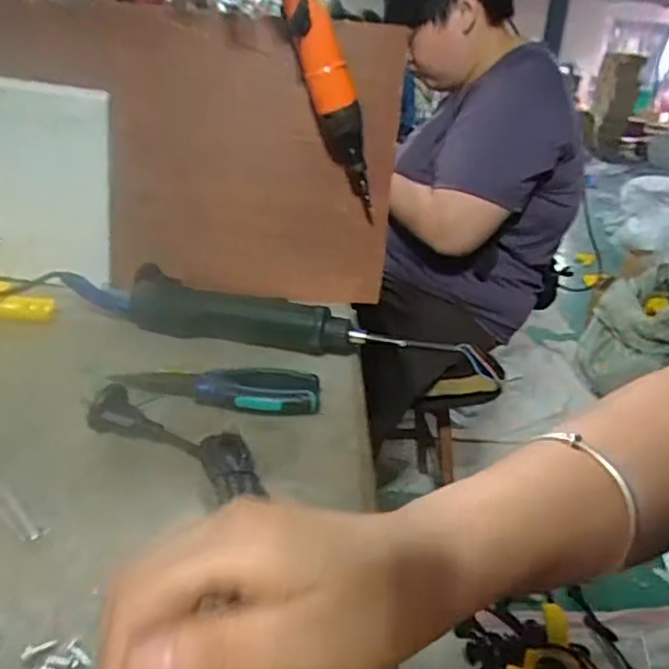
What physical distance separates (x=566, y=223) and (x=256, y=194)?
750 millimetres

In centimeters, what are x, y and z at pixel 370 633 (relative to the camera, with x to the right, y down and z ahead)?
(1.1, 9.4, 20.3)

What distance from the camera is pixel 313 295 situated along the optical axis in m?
0.722

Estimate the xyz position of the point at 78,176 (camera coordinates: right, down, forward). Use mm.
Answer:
(-257, -159, 637)

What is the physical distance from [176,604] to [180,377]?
0.985 feet

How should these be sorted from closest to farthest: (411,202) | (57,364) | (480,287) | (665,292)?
(57,364) → (411,202) → (480,287) → (665,292)

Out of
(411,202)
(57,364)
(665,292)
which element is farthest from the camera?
(665,292)

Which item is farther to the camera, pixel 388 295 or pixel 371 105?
pixel 388 295

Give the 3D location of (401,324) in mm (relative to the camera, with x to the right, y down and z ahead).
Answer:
(121, -19, 1146)

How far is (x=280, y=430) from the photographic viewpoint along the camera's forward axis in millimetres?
458

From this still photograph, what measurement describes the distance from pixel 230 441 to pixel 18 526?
130mm

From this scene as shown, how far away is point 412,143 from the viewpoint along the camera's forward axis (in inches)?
48.33

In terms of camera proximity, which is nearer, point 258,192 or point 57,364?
point 57,364

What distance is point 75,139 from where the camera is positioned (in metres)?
0.615

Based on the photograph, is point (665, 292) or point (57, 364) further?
point (665, 292)

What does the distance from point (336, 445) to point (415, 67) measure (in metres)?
0.942

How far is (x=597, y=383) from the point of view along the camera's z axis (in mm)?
2169

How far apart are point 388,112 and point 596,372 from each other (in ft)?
5.777

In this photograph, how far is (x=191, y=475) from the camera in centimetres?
39.9

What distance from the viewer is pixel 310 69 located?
582mm

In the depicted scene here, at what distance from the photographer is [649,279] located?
247.7cm

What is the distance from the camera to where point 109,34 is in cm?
62.0

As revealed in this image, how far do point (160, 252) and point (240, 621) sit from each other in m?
0.532
